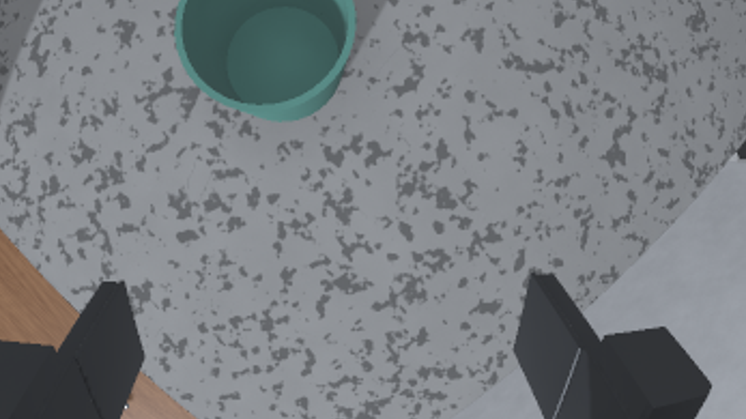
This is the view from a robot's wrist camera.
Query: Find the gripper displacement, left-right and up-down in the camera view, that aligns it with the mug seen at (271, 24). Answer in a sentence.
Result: The offset is 31 millimeters to the left and 55 millimeters up.
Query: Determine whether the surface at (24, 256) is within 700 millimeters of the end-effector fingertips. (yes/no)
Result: Yes
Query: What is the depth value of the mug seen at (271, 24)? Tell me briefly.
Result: Estimated at 275 millimeters.
